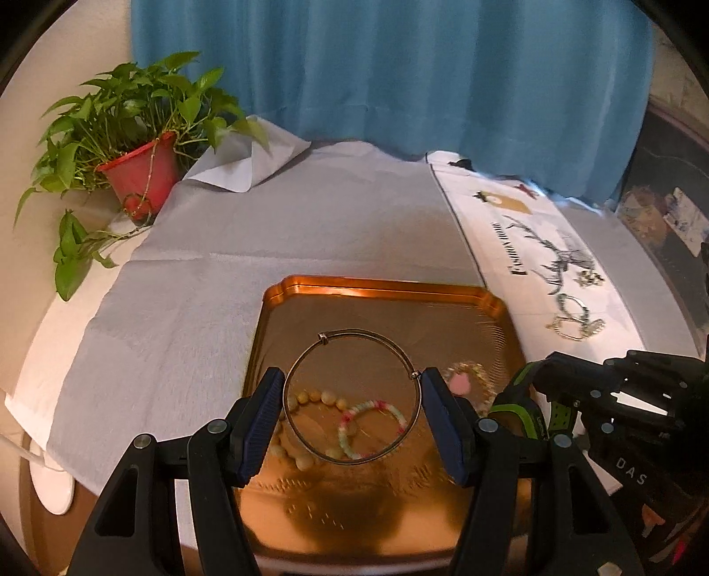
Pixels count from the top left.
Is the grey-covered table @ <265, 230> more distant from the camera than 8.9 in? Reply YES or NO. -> YES.
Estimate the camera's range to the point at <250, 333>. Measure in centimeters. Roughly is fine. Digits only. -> 24
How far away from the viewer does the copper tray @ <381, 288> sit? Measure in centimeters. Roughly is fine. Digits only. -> 28
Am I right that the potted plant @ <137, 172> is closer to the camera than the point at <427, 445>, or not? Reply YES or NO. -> NO.
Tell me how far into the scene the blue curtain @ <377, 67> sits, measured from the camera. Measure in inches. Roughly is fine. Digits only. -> 16
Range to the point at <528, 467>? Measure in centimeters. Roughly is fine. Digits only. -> 6
